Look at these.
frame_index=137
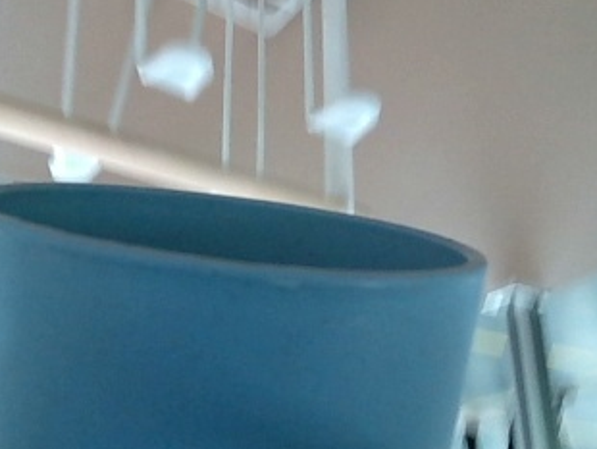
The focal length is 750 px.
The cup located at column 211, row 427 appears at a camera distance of 78 millimetres.
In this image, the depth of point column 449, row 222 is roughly 752 millimetres.
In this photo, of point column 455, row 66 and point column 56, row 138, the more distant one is point column 455, row 66.
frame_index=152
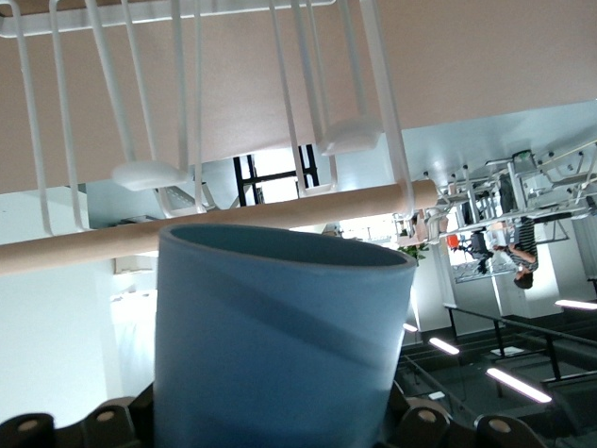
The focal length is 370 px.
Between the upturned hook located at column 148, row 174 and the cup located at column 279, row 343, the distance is 143 millimetres.
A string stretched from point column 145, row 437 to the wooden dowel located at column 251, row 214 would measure 91 millimetres.
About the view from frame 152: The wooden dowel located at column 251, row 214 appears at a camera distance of 163 millimetres.
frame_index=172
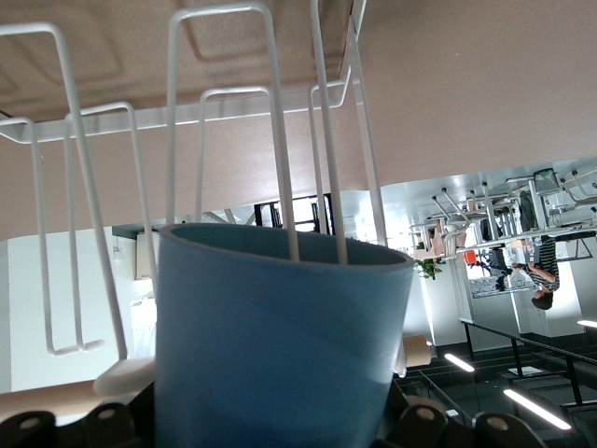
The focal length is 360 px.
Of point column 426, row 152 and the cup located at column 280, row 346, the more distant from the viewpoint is point column 426, row 152.
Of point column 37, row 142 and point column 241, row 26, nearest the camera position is point column 241, row 26.
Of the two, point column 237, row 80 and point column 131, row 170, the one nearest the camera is point column 237, row 80.
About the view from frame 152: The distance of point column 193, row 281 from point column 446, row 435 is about 83 millimetres.
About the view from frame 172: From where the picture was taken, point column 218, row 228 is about 133 millimetres away.
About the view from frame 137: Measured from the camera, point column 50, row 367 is 79 millimetres away.
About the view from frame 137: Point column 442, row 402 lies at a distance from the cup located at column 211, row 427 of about 31 millimetres.
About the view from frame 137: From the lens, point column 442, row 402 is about 94 millimetres away.
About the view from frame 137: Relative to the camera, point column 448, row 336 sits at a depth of 90 millimetres.
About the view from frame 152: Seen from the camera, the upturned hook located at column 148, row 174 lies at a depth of 189 millimetres.
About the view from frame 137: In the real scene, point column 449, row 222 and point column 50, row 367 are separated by 696 millimetres, point to point.
